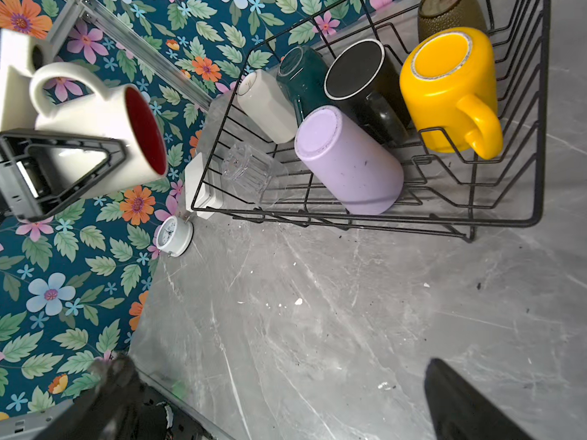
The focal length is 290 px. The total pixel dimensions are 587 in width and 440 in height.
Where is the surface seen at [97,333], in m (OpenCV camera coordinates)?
(-0.493, 0.268, 0.704)

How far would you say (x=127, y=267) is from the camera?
76.0 centimetres

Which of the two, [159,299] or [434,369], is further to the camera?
[159,299]

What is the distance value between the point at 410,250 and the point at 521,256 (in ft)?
0.339

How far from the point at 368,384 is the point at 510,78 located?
0.378 m

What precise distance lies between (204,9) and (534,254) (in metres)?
0.751

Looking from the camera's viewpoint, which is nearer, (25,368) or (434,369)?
(434,369)

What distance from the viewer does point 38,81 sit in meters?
0.214

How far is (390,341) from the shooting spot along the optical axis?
33.6cm

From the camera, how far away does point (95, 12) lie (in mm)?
685

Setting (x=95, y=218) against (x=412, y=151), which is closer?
(x=412, y=151)

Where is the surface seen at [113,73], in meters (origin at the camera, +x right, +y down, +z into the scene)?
(-0.489, -0.374, 0.741)

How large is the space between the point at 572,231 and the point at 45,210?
0.455 metres

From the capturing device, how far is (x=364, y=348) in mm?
351

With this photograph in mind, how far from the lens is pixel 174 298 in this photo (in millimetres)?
632

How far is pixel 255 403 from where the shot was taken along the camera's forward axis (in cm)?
41.6

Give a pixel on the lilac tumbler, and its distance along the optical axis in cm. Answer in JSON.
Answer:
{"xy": [347, 158], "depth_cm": 29.4}

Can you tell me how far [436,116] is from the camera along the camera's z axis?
28.8 cm
